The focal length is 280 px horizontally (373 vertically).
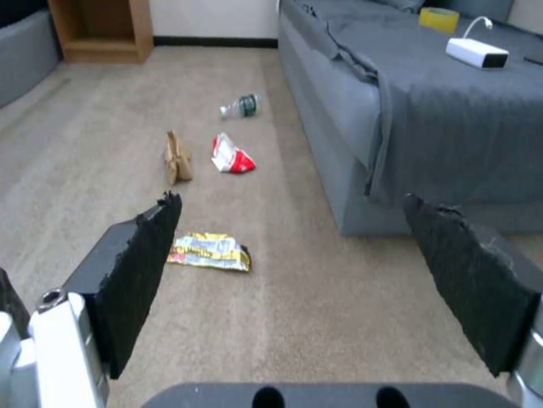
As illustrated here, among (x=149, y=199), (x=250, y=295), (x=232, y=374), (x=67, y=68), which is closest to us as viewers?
(x=232, y=374)

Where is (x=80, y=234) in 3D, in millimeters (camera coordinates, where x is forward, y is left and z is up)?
(672, 474, -54)

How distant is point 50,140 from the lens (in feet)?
3.13

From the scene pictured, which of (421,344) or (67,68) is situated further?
(67,68)

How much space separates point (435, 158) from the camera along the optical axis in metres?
0.54

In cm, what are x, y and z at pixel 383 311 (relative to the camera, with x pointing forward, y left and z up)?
(57.3, -23.1, -16.7)

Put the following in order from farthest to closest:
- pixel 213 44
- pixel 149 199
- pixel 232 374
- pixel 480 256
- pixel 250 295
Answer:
pixel 213 44 → pixel 149 199 → pixel 250 295 → pixel 232 374 → pixel 480 256

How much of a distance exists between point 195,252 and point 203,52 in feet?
4.53

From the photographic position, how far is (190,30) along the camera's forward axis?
1.78 m

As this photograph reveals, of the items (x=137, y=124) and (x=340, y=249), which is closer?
(x=340, y=249)

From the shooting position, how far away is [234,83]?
1.42 meters

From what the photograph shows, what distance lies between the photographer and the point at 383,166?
1.703ft

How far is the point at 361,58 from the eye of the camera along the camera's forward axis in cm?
60.7

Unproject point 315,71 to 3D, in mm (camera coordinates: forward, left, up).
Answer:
(822, -130, 300)

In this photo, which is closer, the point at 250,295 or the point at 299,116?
the point at 250,295

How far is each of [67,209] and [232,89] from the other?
844 mm

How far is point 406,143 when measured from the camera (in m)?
0.52

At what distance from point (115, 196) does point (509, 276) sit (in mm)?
864

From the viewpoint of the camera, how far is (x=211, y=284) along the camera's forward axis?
59.6 cm

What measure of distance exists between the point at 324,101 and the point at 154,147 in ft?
1.95

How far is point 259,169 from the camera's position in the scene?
90.2 centimetres

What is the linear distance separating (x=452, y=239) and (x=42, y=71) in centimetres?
174.2

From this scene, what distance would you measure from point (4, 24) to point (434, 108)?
1619 millimetres
